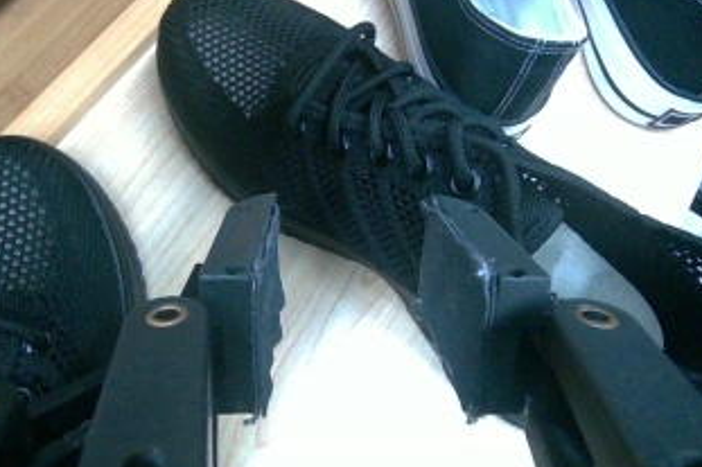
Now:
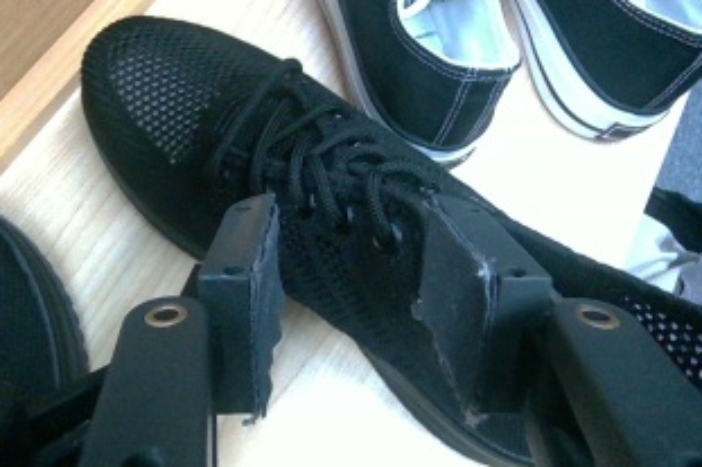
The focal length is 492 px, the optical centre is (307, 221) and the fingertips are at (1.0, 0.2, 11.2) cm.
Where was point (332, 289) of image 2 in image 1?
[401, 239]
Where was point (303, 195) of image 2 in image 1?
[382, 144]
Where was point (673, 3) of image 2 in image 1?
out of view
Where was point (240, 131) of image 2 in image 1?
[318, 87]
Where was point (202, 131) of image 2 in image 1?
[278, 87]
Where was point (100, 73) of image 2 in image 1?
[180, 30]
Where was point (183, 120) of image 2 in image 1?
[260, 77]
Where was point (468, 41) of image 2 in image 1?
[527, 24]
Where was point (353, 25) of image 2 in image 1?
[416, 0]
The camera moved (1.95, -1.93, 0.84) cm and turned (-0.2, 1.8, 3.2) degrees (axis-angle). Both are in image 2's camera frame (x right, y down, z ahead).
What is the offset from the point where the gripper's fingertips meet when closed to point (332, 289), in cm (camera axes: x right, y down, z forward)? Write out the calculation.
Same point in image 1: (401, 239)
Lens distortion: small
Corrected for the turn = (401, 239) rotated by (0.2, -1.8, -3.2) degrees = (386, 232)
Shift in y = 232 - 289 = -57 px
Pixels from centre = 232 - 221 = 11 px
Depth = (focal length × move down - pixels from centre × move ahead) / shift = (492 × (-1.93) - 11 × 0.84) / (-57) = (-949.56 - 9.24) / (-57) = -958.8 / (-57) = 16.8 cm
Right of the camera = (x - centre x) × depth / focal length = (332 - 307) × 16.8 / 492 = 0.9 cm
Down from the camera = (y - centre y) × depth / focal length = (289 - 221) × 16.8 / 492 = 2.3 cm
Offset = (right, down, depth) - fingertips = (0.9, 2.3, 16.8) - (1.0, 0.2, 11.2) = (-0.1, 2.1, 5.6) cm
Between the fingers? no
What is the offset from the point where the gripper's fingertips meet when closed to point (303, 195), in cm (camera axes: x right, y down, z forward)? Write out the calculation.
Same point in image 1: (382, 144)
Lens distortion: small
Corrected for the turn = (382, 144) rotated by (0.2, -1.8, -3.2) degrees = (362, 139)
Shift in x = 362 - 303 = 59 px
Pixels from centre = 362 - 307 = 55 px
Depth = (focal length × move right - pixels from centre × move ahead) / shift = (492 × 1.95 - 55 × 0.84) / 59 = (959.4 - 46.2) / 59 = 913.2 / 59 = 15.5 cm
Right of the camera = (x - centre x) × depth / focal length = (303 - 307) × 15.5 / 492 = -0.1 cm
Down from the camera = (y - centre y) × depth / focal length = (195 - 221) × 15.5 / 492 = -0.8 cm
Offset = (right, down, depth) - fingertips = (-0.1, -0.8, 15.5) - (1.0, 0.2, 11.2) = (-1.1, -1.0, 4.3) cm
Between the fingers? no
